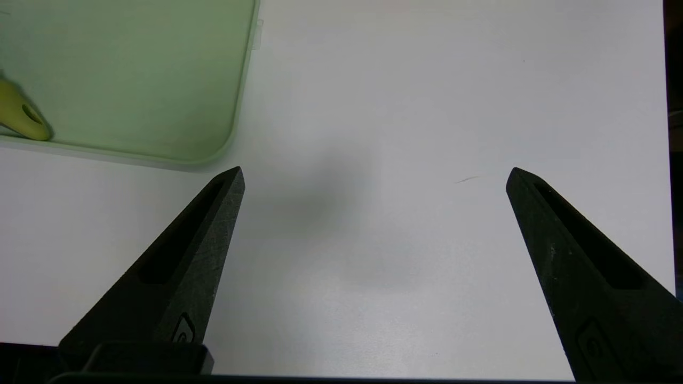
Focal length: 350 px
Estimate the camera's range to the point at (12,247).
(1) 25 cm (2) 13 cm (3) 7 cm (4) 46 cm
(1) 25 cm
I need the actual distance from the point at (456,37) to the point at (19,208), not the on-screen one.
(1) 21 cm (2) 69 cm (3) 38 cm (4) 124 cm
(3) 38 cm
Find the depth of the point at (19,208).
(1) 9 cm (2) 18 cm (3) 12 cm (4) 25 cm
(4) 25 cm
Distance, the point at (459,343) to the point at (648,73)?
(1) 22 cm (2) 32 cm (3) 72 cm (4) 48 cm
(2) 32 cm
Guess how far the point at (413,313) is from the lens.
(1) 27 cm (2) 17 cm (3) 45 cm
(1) 27 cm
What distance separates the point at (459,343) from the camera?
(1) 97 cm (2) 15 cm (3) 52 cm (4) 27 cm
(4) 27 cm
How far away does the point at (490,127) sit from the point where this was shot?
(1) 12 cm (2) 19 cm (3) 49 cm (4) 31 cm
(4) 31 cm
